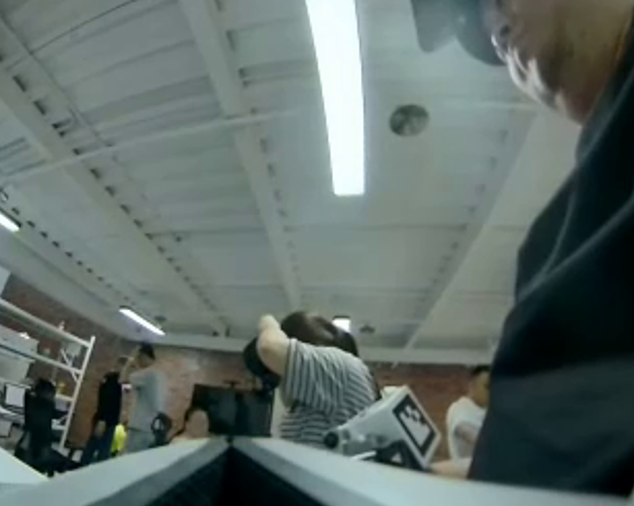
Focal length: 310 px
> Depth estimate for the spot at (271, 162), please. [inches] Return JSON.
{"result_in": 86.2}
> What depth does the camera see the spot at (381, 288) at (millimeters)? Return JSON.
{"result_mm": 3787}
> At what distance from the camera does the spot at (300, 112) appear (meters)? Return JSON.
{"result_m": 1.650}
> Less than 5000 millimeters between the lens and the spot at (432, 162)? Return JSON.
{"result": true}
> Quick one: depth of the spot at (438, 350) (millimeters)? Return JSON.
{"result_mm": 4536}
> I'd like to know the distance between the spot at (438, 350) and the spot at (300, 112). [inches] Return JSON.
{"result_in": 158.6}
